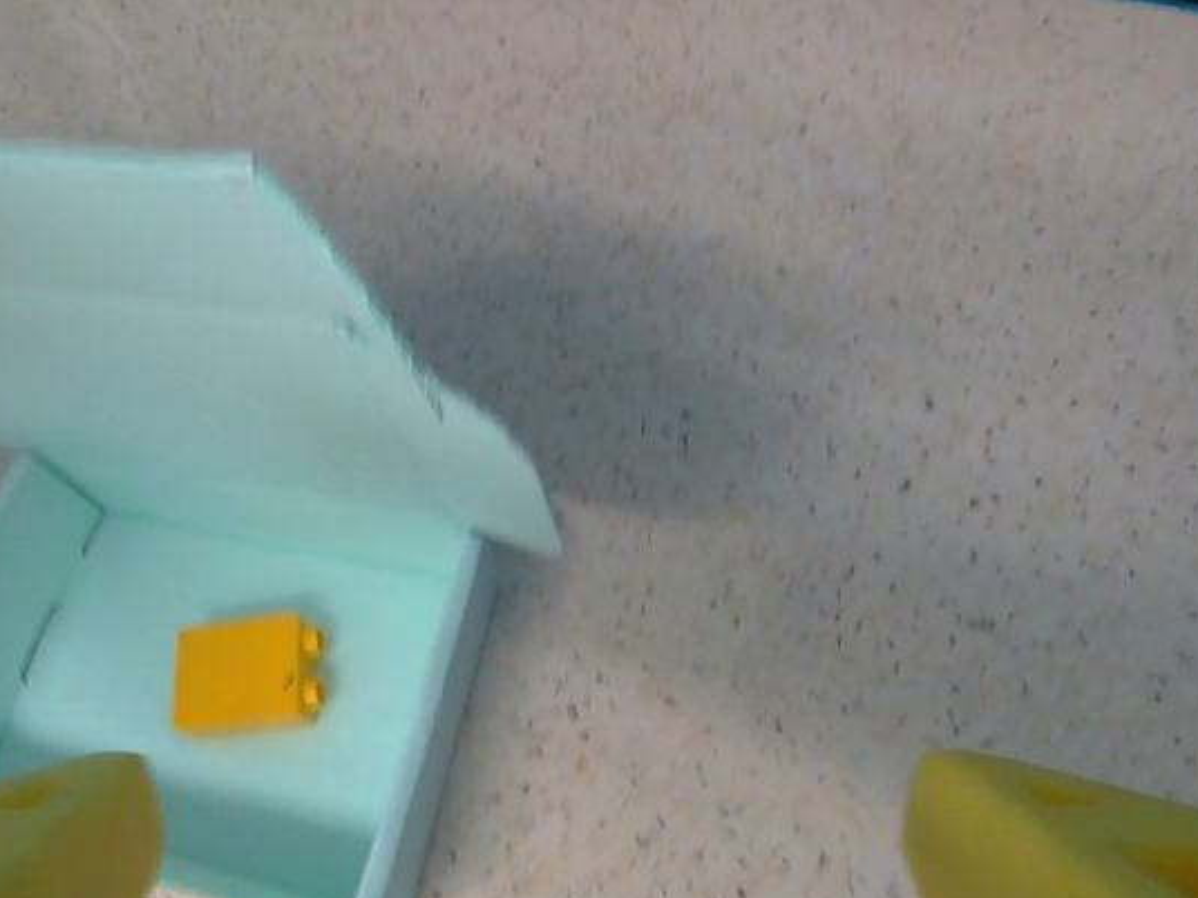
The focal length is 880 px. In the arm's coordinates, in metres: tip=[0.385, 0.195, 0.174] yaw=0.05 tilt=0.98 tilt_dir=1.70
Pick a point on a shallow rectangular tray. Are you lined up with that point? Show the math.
Shallow rectangular tray: pixel (414, 787)
Spot straight below the gripper: (601, 896)
Error right in the picture ~ -0.042 m
Error up in the picture ~ 0.022 m
Picture right, in the arm's axes = (cos(yaw), sin(yaw)) = (cos(0.05), sin(0.05)) = (0.999, 0.050)
Picture up, in the arm's axes = (-sin(yaw), cos(yaw)) = (-0.050, 0.999)
Move = error right * picture right + error up * picture up = -0.042 * (0.999, 0.050) + 0.022 * (-0.050, 0.999) = (-0.043, 0.020) m
Target = tip + move = (0.385, 0.195) + (-0.043, 0.020) = (0.342, 0.215) m
Distance to move = sqrt((-0.043)**2 + 0.020**2) = 0.047 m
Lined up (within 0.02 m)? 0.047 >= 0.02, so no
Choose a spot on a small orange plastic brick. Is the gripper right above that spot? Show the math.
Small orange plastic brick: pixel (249, 671)
Spot straight below the gripper: (601, 896)
Error right in the picture ~ -0.099 m
Error up in the picture ~ 0.060 m
Picture right, in the arm's axes = (cos(yaw), sin(yaw)) = (cos(0.05), sin(0.05)) = (0.999, 0.050)
Picture up, in the arm's axes = (-sin(yaw), cos(yaw)) = (-0.050, 0.999)
Move = error right * picture right + error up * picture up = -0.099 * (0.999, 0.050) + 0.060 * (-0.050, 0.999) = (-0.102, 0.055) m
Target = tip + move = (0.385, 0.195) + (-0.102, 0.055) = (0.283, 0.250) m
Distance to move = sqrt((-0.102)**2 + 0.055**2) = 0.116 m
Lined up (within 0.02 m)? 0.116 >= 0.02, so no
